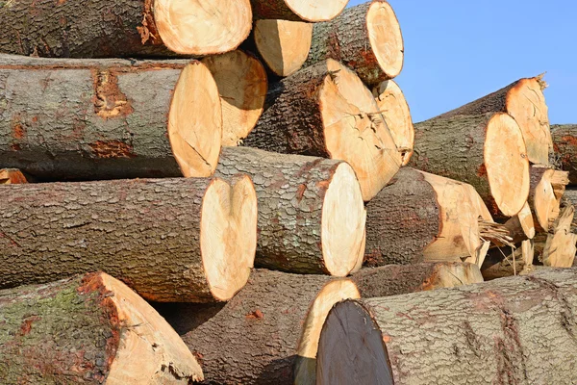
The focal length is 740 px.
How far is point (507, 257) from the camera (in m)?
5.133
